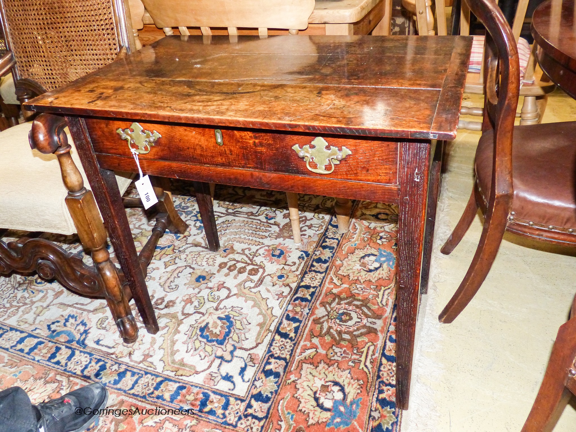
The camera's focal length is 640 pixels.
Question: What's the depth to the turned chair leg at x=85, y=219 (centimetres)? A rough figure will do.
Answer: 145 cm

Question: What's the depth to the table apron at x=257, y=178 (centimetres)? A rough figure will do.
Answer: 126 cm

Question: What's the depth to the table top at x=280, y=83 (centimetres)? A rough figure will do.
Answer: 130 cm

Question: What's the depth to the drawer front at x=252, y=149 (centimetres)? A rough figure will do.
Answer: 123 cm

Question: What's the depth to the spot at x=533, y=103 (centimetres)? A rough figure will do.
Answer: 198 cm

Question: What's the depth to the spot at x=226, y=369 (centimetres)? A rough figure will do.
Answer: 158 cm

